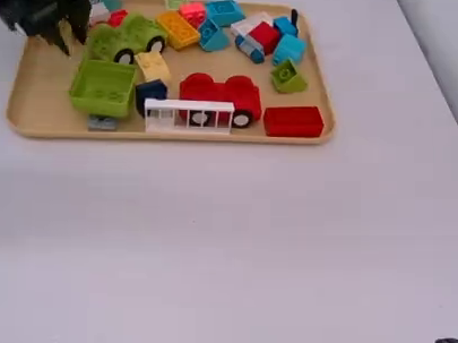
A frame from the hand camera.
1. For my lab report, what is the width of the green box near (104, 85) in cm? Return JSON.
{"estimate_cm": 6.5}
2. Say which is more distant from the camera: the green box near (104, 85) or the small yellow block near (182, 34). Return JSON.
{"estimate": "small yellow block"}
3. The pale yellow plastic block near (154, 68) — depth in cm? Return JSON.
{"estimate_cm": 53.7}
